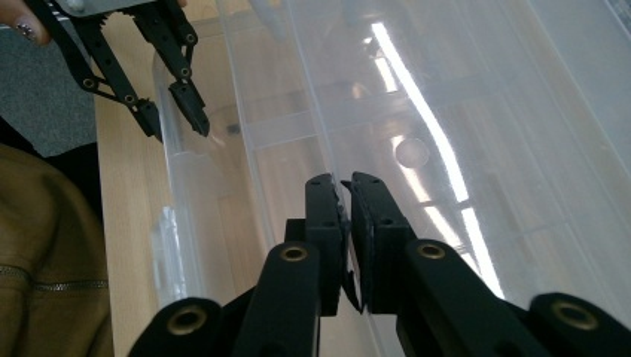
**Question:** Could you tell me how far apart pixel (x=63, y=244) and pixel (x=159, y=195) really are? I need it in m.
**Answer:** 0.109

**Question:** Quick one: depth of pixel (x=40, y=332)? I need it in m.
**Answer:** 0.272

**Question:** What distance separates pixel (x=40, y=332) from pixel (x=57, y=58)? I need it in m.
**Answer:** 1.124

